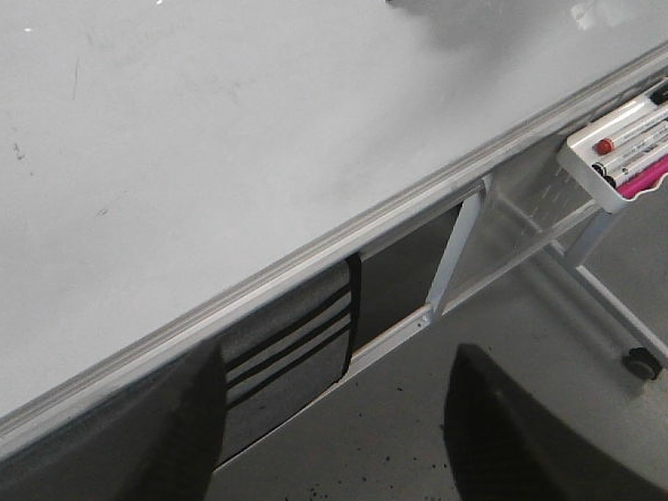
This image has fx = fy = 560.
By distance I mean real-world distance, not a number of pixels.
[request] Please determine how far apart the point at <661, 424> and the point at <198, 149> are. No need to be exact.
[reply] 114 centimeters.
[request] distance between the point at <282, 77> and the point at <477, 194>? No need to be exact.
[reply] 28 centimeters.
[request] I need to know which of the point at <437, 498> and the point at <117, 465> is farther from the camera.
[reply] The point at <437, 498>.
